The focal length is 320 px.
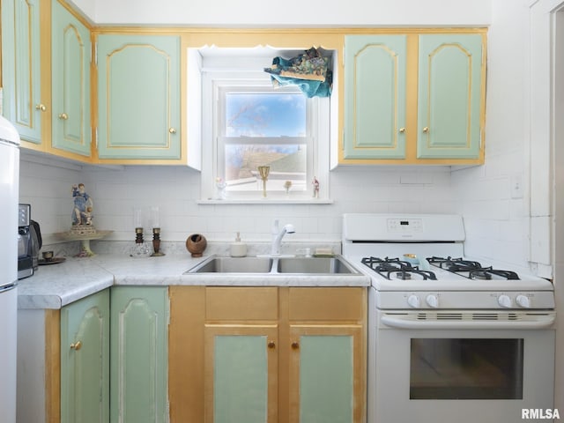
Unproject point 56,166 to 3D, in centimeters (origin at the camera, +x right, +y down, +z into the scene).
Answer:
(-140, -28, 201)

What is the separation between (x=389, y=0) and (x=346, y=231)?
1380 millimetres

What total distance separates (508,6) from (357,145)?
103 cm

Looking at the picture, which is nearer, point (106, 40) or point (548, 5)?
point (548, 5)

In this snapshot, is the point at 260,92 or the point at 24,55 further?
the point at 260,92

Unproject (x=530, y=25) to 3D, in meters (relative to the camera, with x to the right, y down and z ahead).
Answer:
(1.18, -0.89, 1.54)

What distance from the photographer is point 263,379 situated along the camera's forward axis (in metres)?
1.55

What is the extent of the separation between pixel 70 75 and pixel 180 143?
63 cm

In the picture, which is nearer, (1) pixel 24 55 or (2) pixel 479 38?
(1) pixel 24 55

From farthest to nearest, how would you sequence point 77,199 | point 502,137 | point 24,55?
point 77,199 > point 502,137 > point 24,55

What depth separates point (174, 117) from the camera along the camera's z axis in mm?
1893

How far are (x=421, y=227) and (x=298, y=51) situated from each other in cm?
142

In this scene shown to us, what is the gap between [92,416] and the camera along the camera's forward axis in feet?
4.68

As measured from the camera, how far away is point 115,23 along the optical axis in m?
1.85

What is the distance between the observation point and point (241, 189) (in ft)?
7.63

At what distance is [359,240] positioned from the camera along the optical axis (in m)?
2.09

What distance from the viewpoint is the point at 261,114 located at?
2340 millimetres

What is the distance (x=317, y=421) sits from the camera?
1544 millimetres

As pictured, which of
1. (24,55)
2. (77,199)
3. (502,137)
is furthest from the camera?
(77,199)

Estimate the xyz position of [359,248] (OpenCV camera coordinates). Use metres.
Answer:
(0.50, 0.24, 2.10)

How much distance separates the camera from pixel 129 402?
5.08 feet

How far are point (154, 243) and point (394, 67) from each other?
1.85 meters

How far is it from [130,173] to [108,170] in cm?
15
